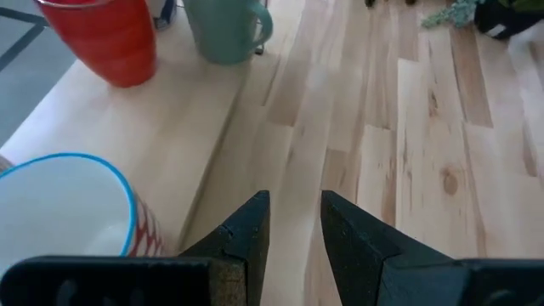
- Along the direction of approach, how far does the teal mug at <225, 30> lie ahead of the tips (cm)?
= 22
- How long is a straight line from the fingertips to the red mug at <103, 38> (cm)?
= 25
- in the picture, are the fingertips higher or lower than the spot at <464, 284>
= higher
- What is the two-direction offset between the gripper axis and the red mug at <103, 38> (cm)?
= 17 to the left; 7 up
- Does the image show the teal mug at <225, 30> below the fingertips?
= no
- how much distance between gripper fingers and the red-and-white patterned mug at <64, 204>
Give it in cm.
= 12
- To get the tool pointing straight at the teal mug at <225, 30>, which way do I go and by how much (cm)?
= 6 to the left; 8 up
